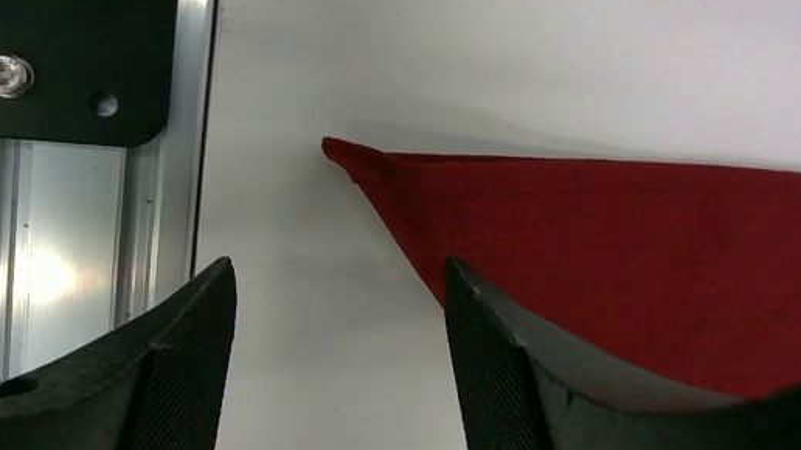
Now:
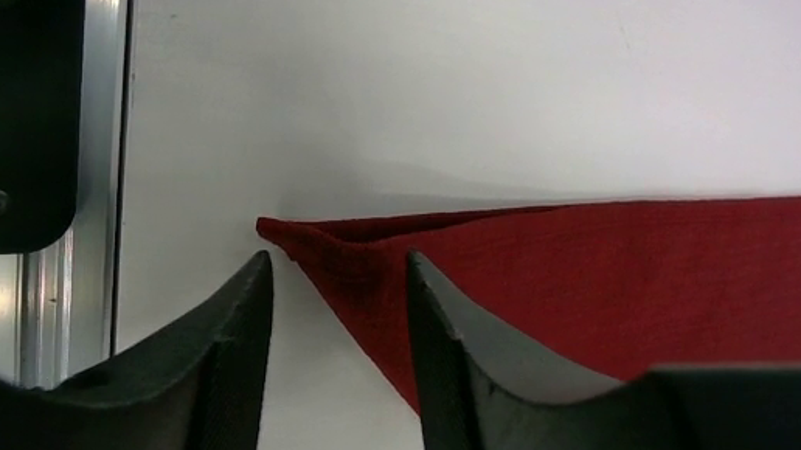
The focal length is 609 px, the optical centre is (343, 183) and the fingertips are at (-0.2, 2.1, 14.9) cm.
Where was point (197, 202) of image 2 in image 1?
[271, 121]
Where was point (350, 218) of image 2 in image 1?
[410, 151]
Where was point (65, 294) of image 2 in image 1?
[158, 197]
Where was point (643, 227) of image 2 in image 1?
[719, 192]
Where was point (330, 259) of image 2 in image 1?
[385, 176]
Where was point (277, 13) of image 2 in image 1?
out of view
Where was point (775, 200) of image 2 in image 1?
out of view
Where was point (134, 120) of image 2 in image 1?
[220, 48]
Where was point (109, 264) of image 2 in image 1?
[194, 173]
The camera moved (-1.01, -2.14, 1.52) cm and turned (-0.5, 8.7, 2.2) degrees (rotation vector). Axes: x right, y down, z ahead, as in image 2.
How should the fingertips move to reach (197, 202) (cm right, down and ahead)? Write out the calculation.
In image 1: (271, 121)
Lens distortion: small
With the camera's turn undone = (271, 121) rotated by (0.5, -8.7, -2.2) degrees = (172, 118)
Disparity in y = 118 - 202 = -84 px
Pixels from centre = 118 - 183 = -65 px
Depth = (focal length * move down - pixels from centre * move ahead) / disparity = (609 * (-2.14) - (-65) * 1.52) / (-84) = (-1303.26 - (-98.8)) / (-84) = -1204.46 / (-84) = 14.3 cm
Right of the camera = (x - centre x) * depth / focal length = (197 - 343) * 14.3 / 609 = -3.4 cm
Down from the camera = (y - centre y) * depth / focal length = (202 - 183) * 14.3 / 609 = 0.4 cm
From the fingertips = (right, down, depth) - fingertips = (-3.4, 0.4, 14.3) - (-0.2, 2.1, 14.9) = (-3.2, -1.7, -0.6) cm
Is that point where the fingertips would close? maybe
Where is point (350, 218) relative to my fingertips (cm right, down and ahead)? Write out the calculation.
In image 1: (410, 151)
Lens distortion: small
With the camera's turn undone = (410, 151) rotated by (0.5, -8.7, -2.2) degrees = (316, 145)
Disparity in y = 145 - 218 = -73 px
Pixels from centre = 145 - 183 = -38 px
Depth = (focal length * move down - pixels from centre * move ahead) / disparity = (609 * (-2.14) - (-38) * 1.52) / (-73) = (-1303.26 - (-57.76)) / (-73) = -1245.5 / (-73) = 17.1 cm
Right of the camera = (x - centre x) * depth / focal length = (350 - 343) * 17.1 / 609 = 0.2 cm
Down from the camera = (y - centre y) * depth / focal length = (218 - 183) * 17.1 / 609 = 1.0 cm
From the fingertips = (right, down, depth) - fingertips = (0.2, 1.0, 17.1) - (-0.2, 2.1, 14.9) = (0.4, -1.1, 2.2) cm
Is that point where the fingertips would close? no
